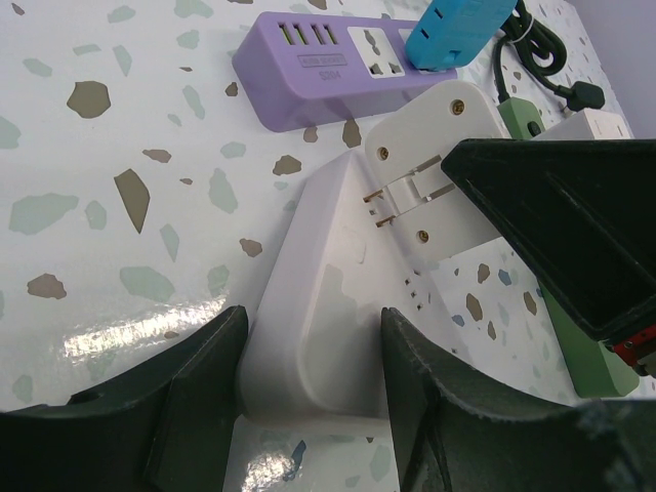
The white socket block seen at x=328, y=267 is located 0.8 in from the end effector's fingertips.
